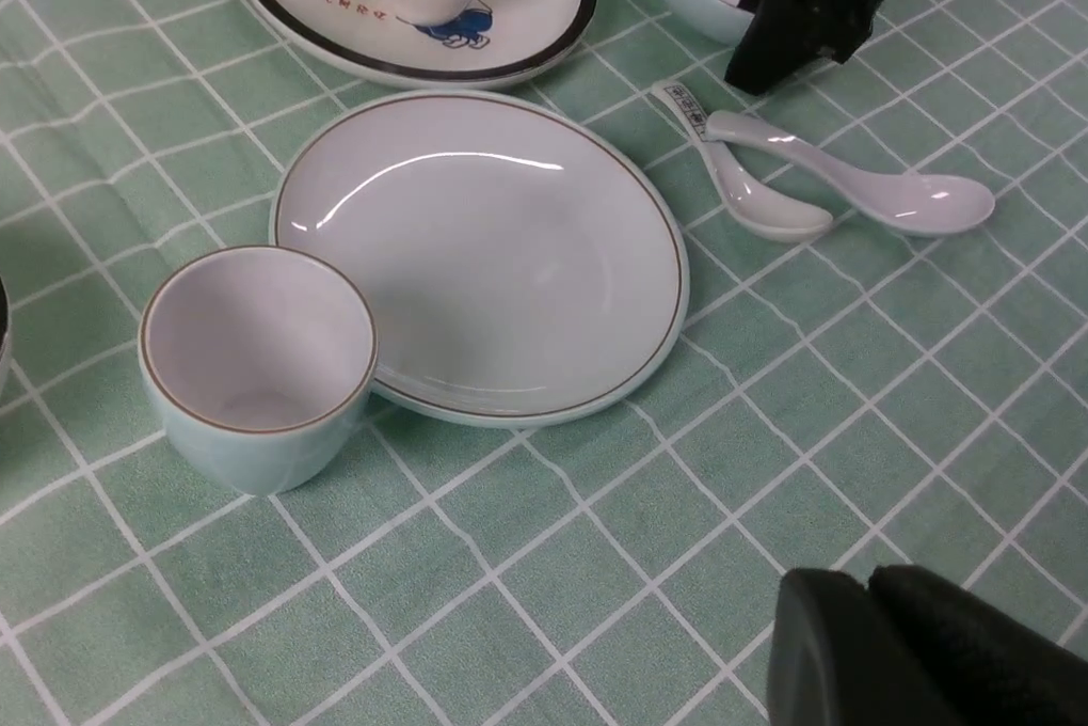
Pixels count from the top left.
[request] To look directly at the cup, should a person facing the camera head-on turn right or left?
[reply] right
[request] Would nudging the camera rightward bring the cup closer to the middle of the view?
[reply] no
